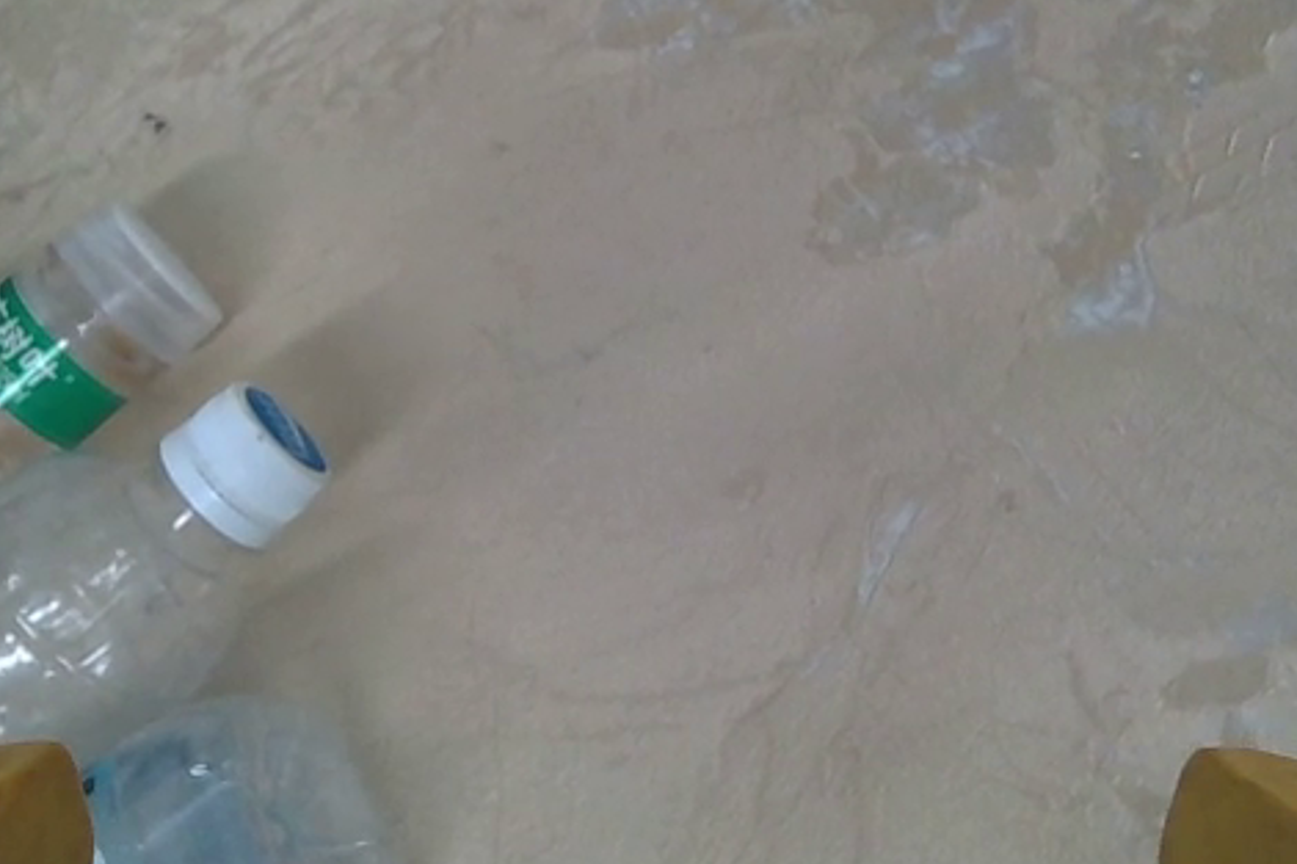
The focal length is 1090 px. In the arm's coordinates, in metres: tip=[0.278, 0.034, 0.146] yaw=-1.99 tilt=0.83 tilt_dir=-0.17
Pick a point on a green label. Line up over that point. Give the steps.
Green label: pixel (31, 379)
Spot straight below the gripper: (805, 786)
Offset right in the picture: about -0.168 m
Offset up in the picture: about 0.088 m
Picture right, in the arm's axes = (cos(yaw), sin(yaw)) = (cos(-1.99), sin(-1.99)) = (-0.407, -0.913)
Picture up, in the arm's axes = (-sin(yaw), cos(yaw)) = (0.913, -0.407)
Move = offset right * picture right + offset up * picture up = -0.168 * (-0.407, -0.913) + 0.088 * (0.913, -0.407) = (0.149, 0.118) m
New position = tip + move = (0.278, 0.034) + (0.149, 0.118) = (0.427, 0.152) m
Distance to move = sqrt(0.149^2 + 0.118^2) = 0.190 m
Already lined up (within 0.02 m)? 0.190 >= 0.02, so no
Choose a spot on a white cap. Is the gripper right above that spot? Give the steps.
White cap: pixel (241, 462)
Spot straight below the gripper: (805, 786)
Offset right in the picture: about -0.105 m
Offset up in the picture: about 0.063 m
Picture right, in the arm's axes = (cos(yaw), sin(yaw)) = (cos(-1.99), sin(-1.99)) = (-0.407, -0.913)
Picture up, in the arm's axes = (-sin(yaw), cos(yaw)) = (0.913, -0.407)
Move = offset right * picture right + offset up * picture up = -0.105 * (-0.407, -0.913) + 0.063 * (0.913, -0.407) = (0.100, 0.070) m
New position = tip + move = (0.278, 0.034) + (0.100, 0.070) = (0.378, 0.104) m
Distance to move = sqrt(0.100^2 + 0.070^2) = 0.122 m
Lined up (within 0.02 m)? 0.122 >= 0.02, so no
